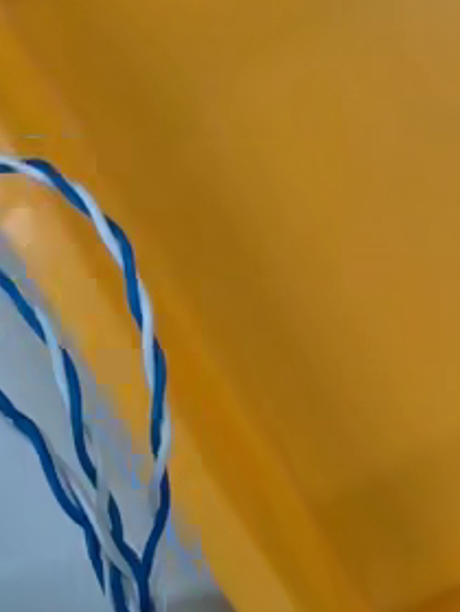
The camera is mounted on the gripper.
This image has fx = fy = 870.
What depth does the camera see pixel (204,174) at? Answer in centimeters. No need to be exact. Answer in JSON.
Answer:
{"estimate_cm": 30}
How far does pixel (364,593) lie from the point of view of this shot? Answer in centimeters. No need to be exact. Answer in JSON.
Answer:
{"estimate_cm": 33}
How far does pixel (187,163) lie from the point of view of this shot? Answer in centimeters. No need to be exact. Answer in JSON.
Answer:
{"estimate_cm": 30}
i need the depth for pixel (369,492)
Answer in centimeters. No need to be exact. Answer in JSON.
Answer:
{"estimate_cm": 32}
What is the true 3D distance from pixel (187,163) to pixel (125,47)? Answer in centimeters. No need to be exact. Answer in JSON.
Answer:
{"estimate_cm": 5}
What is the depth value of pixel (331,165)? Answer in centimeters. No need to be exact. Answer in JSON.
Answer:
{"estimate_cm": 30}
